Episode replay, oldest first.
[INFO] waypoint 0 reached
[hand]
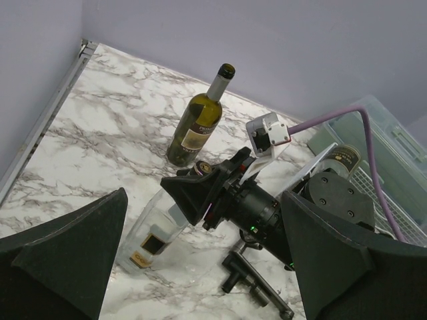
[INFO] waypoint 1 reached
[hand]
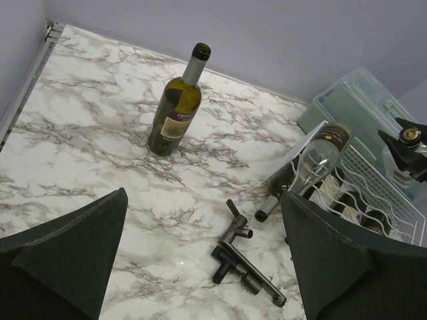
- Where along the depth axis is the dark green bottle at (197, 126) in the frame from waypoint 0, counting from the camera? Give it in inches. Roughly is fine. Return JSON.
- {"estimate_in": 21}
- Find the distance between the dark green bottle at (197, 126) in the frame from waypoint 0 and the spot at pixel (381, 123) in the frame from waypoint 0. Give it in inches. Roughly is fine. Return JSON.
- {"estimate_in": 24}
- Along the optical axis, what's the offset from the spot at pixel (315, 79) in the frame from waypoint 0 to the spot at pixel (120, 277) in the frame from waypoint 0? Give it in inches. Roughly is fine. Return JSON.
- {"estimate_in": -15}
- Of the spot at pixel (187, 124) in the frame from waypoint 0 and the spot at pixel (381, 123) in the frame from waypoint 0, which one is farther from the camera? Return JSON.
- {"estimate": "spot at pixel (381, 123) in the frame from waypoint 0"}
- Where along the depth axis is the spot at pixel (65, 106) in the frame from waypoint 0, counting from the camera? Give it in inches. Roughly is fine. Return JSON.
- {"estimate_in": 24}
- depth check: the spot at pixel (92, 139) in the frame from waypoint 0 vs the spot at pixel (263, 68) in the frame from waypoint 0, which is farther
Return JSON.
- {"estimate": "spot at pixel (263, 68) in the frame from waypoint 0"}
